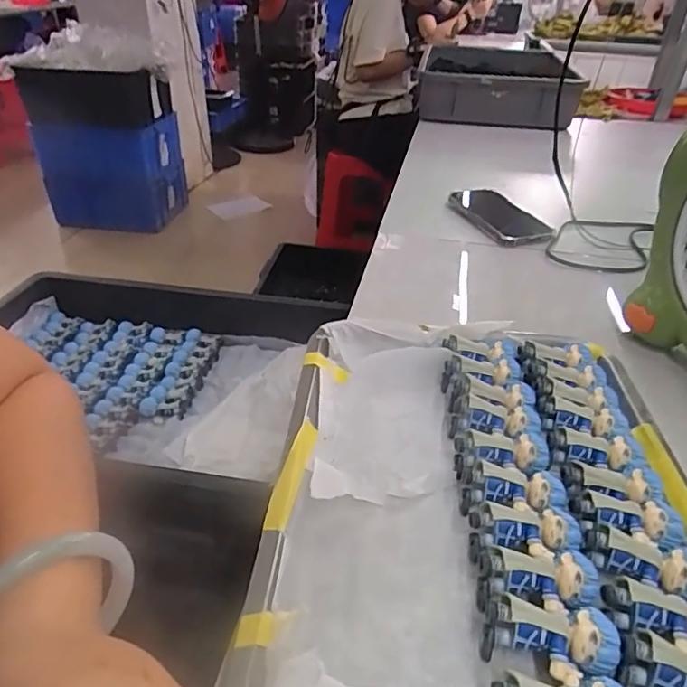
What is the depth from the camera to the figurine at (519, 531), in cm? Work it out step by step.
Opposite edges: (469, 538), (579, 525)
Actual span parallel to the image plane ≈ 6.4 cm
Apparent span = √((579 − 469)² + (538 − 525)²) = 111 px
Focal length ≈ 540 px
Distance from the camera = focal length × actual span ÷ apparent span = 540 × 6.4 ÷ 111 = 31.1 cm
